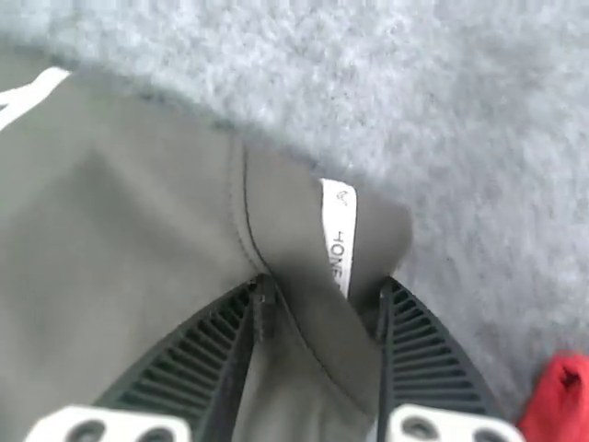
Let me know the depth of the spot at pixel [175, 108]. (Unit: millimeters) Number only.
128

What's the camera's distance to the spot at pixel [571, 117] (millimeters)? Number only.
146

Measure the straight-line distance from the spot at pixel [571, 117] to the spot at pixel [324, 17]. (Unit: millimeters) Number only.
93

What distance is the spot at pixel [568, 119] from the camera at (millimeters)? Number only.
146

Has the spot at pixel [188, 225] got more than 210 mm of space between it and the camera? True or false?
false

